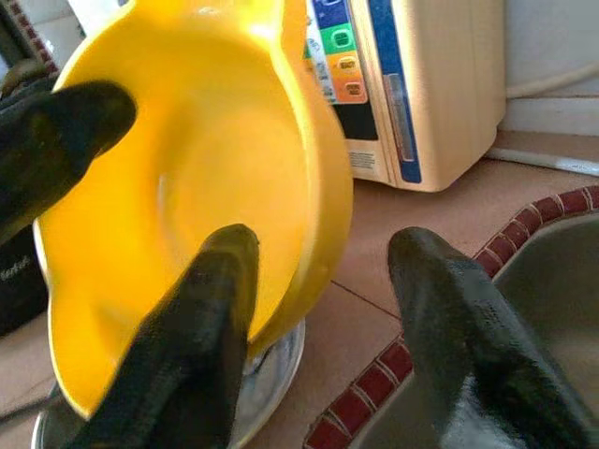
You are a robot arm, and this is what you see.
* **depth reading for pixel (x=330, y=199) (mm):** 85
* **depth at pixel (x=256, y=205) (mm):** 152
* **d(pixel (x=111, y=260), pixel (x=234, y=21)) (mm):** 112
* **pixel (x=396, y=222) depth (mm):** 317
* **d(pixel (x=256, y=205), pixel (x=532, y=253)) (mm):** 230
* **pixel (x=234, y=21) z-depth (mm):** 110
